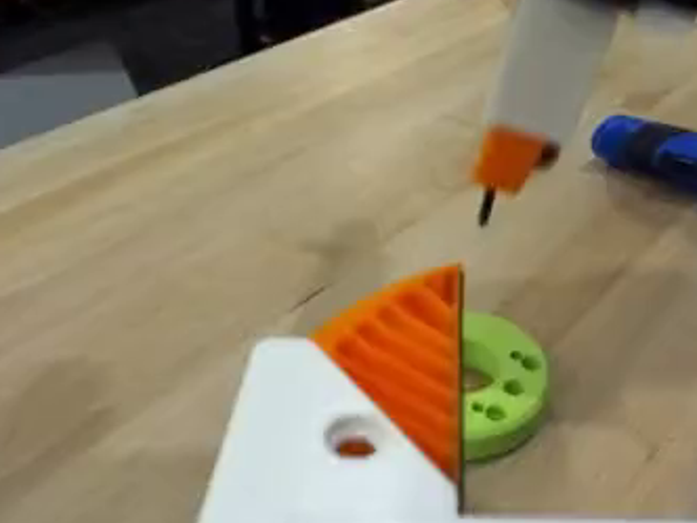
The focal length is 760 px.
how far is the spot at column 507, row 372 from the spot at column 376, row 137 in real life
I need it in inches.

11.7 inches

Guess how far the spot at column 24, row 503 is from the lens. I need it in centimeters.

35.9 centimeters

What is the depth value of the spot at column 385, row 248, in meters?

0.493 meters

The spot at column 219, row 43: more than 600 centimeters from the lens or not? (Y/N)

N

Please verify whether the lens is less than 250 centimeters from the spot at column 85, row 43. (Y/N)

Y

